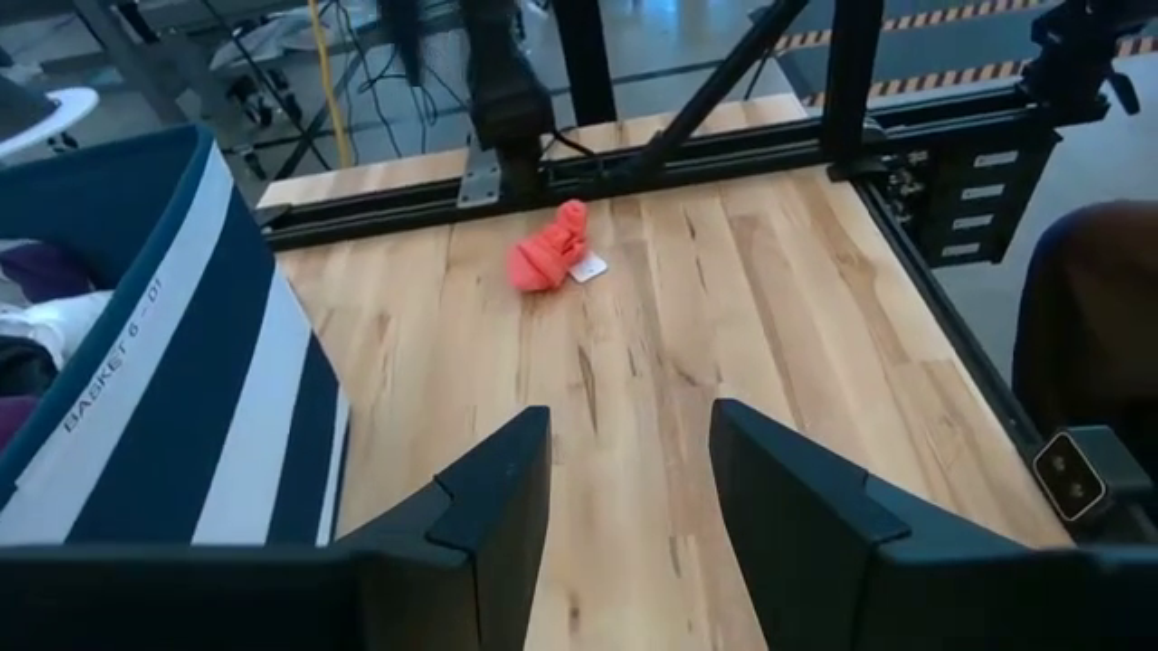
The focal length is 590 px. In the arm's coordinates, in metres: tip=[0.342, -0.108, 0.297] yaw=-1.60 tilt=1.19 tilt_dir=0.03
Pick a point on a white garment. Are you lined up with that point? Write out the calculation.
White garment: pixel (55, 322)
Where the gripper would land, going straight down: below the image
Offset right in the image ~ -0.344 m
Offset up in the image ~ 0.190 m
Image right, in the arm's axes = (cos(yaw), sin(yaw)) = (cos(-1.60), sin(-1.60)) = (-0.029, -1.000)
Image up, in the arm's axes = (-sin(yaw), cos(yaw)) = (1.000, -0.029)
Move = offset right * image right + offset up * image up = -0.344 * (-0.029, -1.000) + 0.190 * (1.000, -0.029) = (0.200, 0.338) m
Target = tip + move = (0.342, -0.108) + (0.200, 0.338) = (0.542, 0.230) m
Length of the move = sqrt(0.200**2 + 0.338**2) = 0.393 m
Lined up (within 0.02 m)? 0.393 >= 0.02, so no
